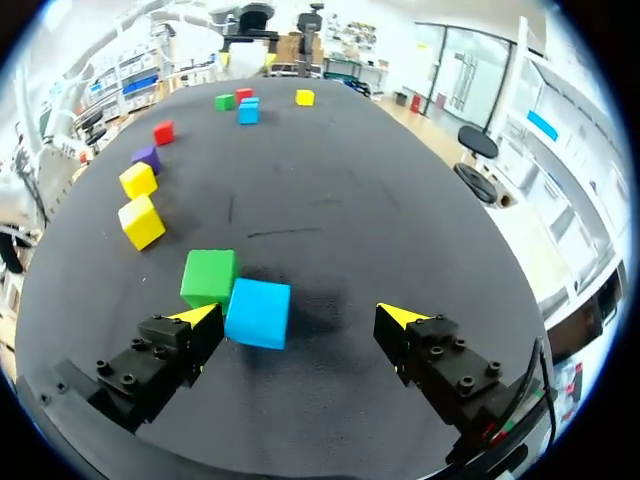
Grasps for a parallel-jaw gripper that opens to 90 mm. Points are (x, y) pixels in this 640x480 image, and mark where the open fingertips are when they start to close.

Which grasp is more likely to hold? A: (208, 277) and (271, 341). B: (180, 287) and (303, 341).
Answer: B

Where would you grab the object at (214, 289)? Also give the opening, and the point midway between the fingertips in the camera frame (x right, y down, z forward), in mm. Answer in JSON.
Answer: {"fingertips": [[207, 343], [263, 273]], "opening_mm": 59, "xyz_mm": [-43, 46, 119]}

